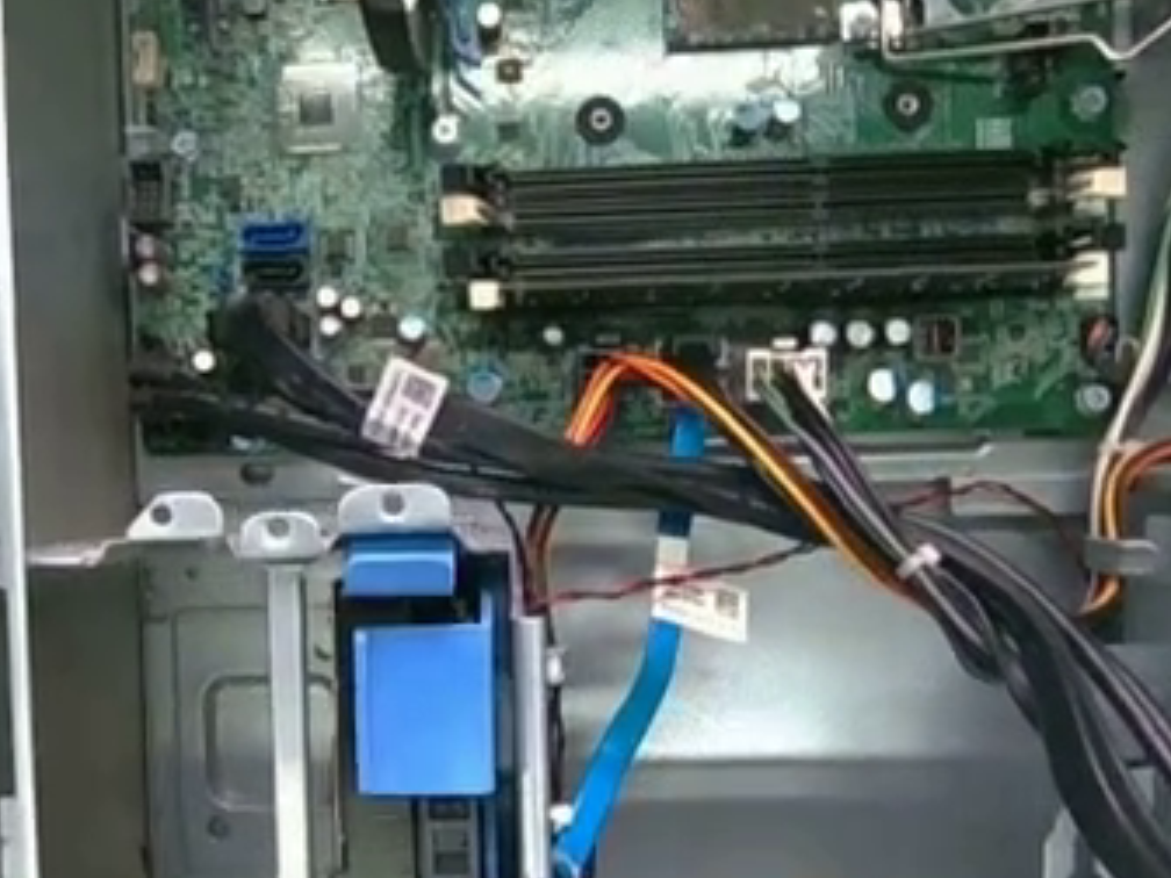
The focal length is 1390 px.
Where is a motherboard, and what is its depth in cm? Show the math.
Position in the image: (517, 78)
Opposite edges: (123, 71), (1113, 71)
Span in the image = 1113 − 123 = 990 px
Real span ≈ 24.5 cm
Depth = focal length × real span ÷ span in the image = 1390 × 24.5 ÷ 990 = 34.4 cm
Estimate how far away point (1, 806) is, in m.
0.210
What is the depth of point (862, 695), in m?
0.365
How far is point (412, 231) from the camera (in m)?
0.350
